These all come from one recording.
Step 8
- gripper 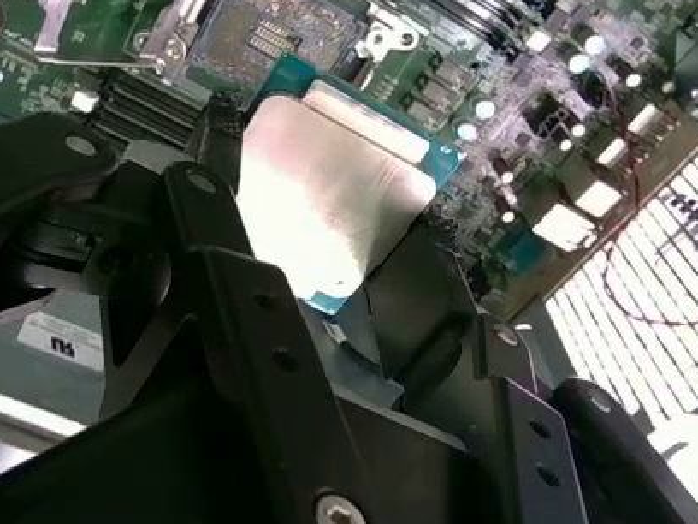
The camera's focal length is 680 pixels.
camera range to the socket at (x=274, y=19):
26.8 cm
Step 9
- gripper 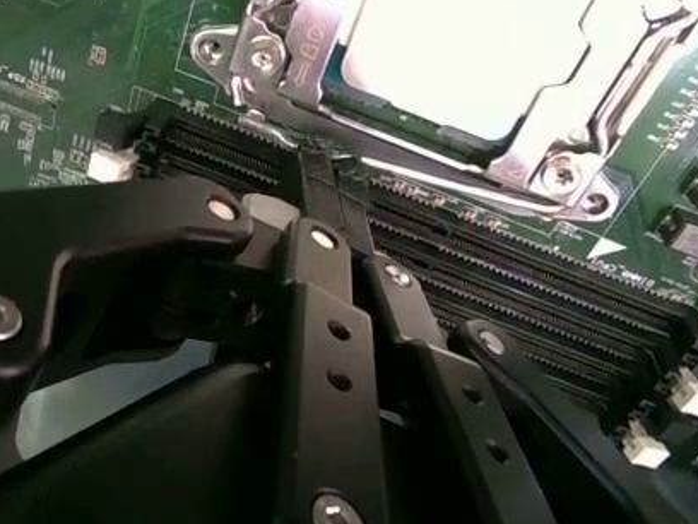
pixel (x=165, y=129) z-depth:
14.9 cm
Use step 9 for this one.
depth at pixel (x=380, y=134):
15.1 cm
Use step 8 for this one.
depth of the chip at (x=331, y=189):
14.6 cm
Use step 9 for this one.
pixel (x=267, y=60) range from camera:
14.4 cm
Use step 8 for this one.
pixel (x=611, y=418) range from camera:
11.4 cm
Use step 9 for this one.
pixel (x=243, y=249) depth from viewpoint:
11.1 cm
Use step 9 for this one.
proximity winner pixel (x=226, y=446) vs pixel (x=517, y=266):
pixel (x=226, y=446)
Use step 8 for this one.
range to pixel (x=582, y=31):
28.7 cm
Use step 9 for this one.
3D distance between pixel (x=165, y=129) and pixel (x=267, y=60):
2.8 cm
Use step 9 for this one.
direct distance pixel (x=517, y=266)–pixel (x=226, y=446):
11.1 cm
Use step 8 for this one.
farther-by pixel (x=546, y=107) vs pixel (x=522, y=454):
21.8 cm
